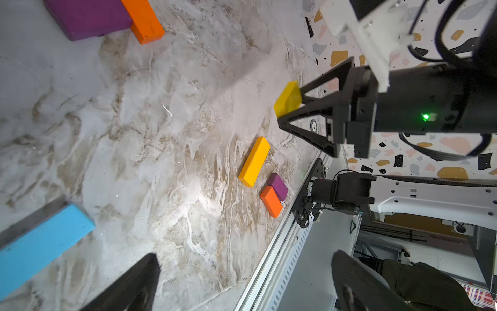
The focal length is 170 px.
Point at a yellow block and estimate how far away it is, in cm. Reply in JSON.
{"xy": [256, 159], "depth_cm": 32.0}
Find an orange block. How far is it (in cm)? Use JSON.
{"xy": [268, 196], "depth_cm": 34.8}
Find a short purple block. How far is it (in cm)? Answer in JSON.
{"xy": [275, 182], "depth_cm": 36.3}
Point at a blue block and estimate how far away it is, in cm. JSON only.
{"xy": [68, 226], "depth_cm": 15.1}
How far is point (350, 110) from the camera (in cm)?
15.7
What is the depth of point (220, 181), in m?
0.282
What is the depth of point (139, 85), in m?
0.202
